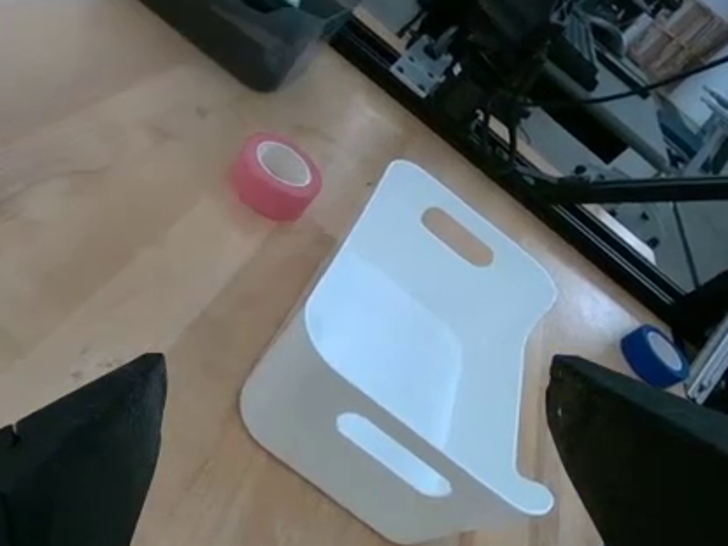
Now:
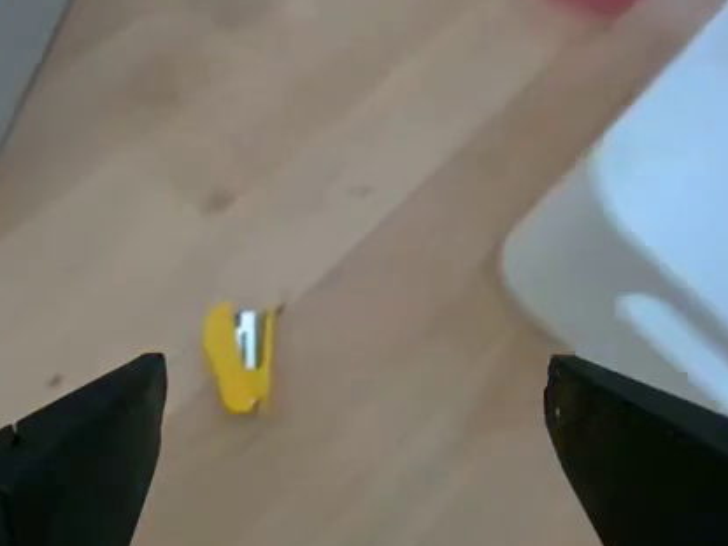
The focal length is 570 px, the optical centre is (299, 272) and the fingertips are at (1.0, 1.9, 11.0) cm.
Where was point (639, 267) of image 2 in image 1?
[343, 391]
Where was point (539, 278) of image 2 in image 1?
[271, 416]
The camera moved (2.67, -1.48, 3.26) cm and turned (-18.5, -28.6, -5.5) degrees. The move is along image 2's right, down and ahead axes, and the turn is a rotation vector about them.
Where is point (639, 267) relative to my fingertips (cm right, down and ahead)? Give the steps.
Match in image 1: (343, 391)
Lens distortion: small
Corrected for the turn = (343, 391) rotated by (18.5, 28.6, 5.5) degrees = (663, 226)
Shift in y = 226 - 267 = -41 px
Pixels from centre = 226 - 272 = -46 px
Depth = (focal length × move down - pixels from centre × move ahead) / shift = (570 × (-1.48) - (-46) × 3.26) / (-41) = (-843.6 - (-149.96)) / (-41) = -693.64 / (-41) = 16.9 cm
Right of the camera = (x - centre x) × depth / focal length = (639 - 299) × 16.9 / 570 = 10.1 cm
Down from the camera = (y - centre y) × depth / focal length = (267 - 272) × 16.9 / 570 = -0.1 cm
Offset = (right, down, depth) - fingertips = (10.1, -0.1, 16.9) - (1.0, 1.9, 11.0) = (9.1, -2.0, 5.9) cm
Would the fingertips close on that exact spot? no
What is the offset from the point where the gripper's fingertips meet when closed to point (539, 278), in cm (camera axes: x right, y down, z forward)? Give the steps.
Match in image 1: (271, 416)
Lens distortion: small
Corrected for the turn = (271, 416) rotated by (18.5, 28.6, 5.5) degrees = (567, 241)
Shift in y = 241 - 278 = -37 px
Pixels from centre = 241 - 272 = -31 px
Depth = (focal length × move down - pixels from centre × move ahead) / shift = (570 × (-1.48) - (-31) × 3.26) / (-37) = (-843.6 - (-101.06)) / (-37) = -742.54 / (-37) = 20.1 cm
Right of the camera = (x - centre x) × depth / focal length = (539 - 299) × 20.1 / 570 = 8.5 cm
Down from the camera = (y - centre y) × depth / focal length = (278 - 272) × 20.1 / 570 = 0.2 cm
Offset = (right, down, depth) - fingertips = (8.5, 0.2, 20.1) - (1.0, 1.9, 11.0) = (7.5, -1.7, 9.1) cm
Would the fingertips close on that exact spot? no
